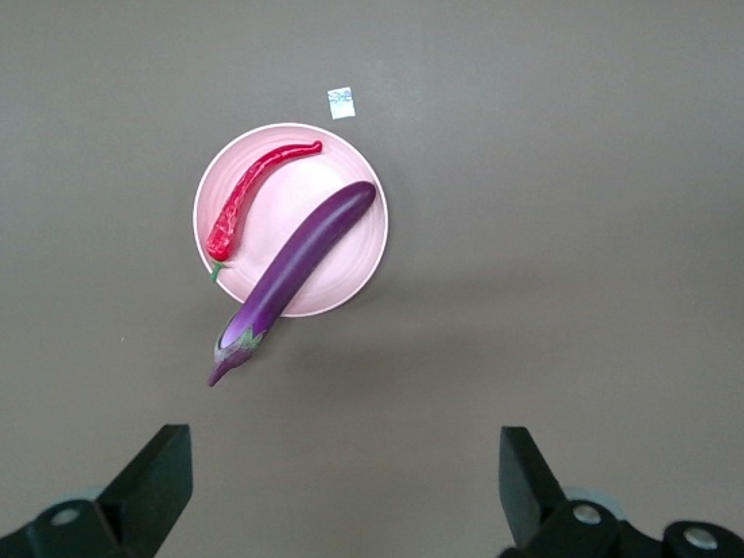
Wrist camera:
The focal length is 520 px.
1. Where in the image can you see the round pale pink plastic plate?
349,282
